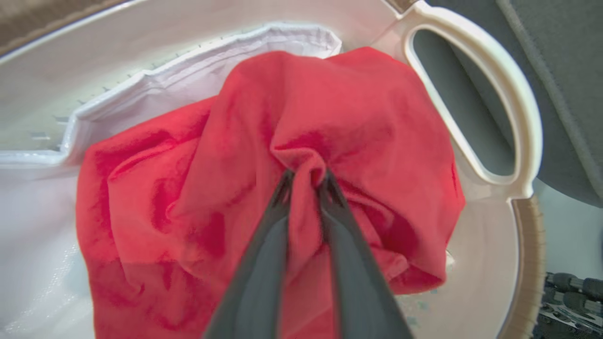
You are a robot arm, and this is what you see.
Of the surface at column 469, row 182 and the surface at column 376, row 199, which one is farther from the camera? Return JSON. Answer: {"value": "surface at column 469, row 182"}
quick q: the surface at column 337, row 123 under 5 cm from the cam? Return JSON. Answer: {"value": false}
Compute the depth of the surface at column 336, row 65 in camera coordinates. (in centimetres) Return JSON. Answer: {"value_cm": 11.6}
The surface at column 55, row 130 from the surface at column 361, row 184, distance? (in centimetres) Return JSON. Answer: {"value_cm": 14.1}
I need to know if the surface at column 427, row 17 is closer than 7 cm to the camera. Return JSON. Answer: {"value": false}
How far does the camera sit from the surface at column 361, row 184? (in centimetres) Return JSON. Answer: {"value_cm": 10.0}
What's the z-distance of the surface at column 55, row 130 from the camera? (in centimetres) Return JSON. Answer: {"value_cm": 9.9}
